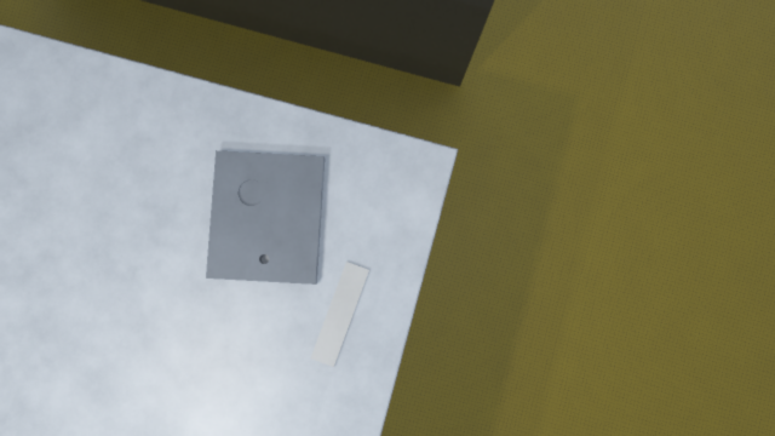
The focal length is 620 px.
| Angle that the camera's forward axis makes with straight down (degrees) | 5 |
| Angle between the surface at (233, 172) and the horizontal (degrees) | 0 |
